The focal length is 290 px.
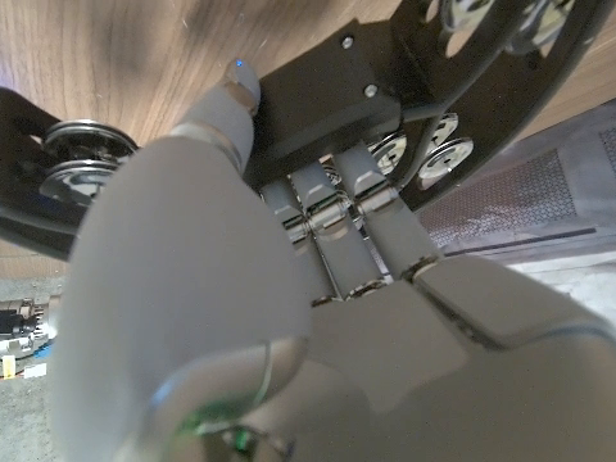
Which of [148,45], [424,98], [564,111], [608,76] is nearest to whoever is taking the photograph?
[424,98]

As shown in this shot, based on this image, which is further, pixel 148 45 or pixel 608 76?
pixel 608 76

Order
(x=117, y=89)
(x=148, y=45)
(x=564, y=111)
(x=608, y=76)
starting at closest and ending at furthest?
(x=148, y=45) < (x=117, y=89) < (x=608, y=76) < (x=564, y=111)

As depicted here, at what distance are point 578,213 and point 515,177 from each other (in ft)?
0.291

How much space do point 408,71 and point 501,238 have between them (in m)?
0.422

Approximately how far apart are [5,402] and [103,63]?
2.720ft

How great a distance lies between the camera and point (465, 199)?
50.9 centimetres

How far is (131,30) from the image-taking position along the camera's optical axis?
6.67 inches

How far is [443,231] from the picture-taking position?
0.518 meters

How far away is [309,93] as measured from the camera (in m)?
0.115

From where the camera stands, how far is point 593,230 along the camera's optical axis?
0.387m

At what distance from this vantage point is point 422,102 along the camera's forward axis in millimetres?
110

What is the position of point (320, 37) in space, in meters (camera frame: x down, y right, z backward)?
(-0.129, 0.007, -0.212)

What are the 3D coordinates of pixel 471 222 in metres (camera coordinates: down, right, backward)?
(-0.012, 0.258, -0.486)

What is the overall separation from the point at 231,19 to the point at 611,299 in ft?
1.600

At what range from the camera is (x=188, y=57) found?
0.197 meters

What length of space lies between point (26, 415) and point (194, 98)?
834mm

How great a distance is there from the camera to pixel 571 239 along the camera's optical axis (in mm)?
399

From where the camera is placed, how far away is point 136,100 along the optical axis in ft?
0.724

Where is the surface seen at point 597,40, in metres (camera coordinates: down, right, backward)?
(-0.160, 0.263, -0.294)

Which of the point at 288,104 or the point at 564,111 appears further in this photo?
the point at 564,111

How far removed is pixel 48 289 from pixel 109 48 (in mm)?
766

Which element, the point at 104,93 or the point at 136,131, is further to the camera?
the point at 136,131
